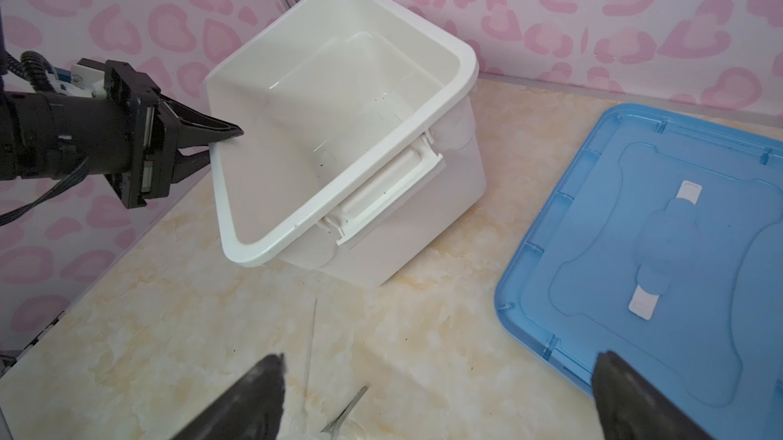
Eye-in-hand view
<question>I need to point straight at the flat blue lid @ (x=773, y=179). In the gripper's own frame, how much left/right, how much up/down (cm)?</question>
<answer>right by 36.6, down by 5.7</answer>
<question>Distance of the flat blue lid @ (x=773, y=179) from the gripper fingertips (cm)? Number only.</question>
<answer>44.4</answer>
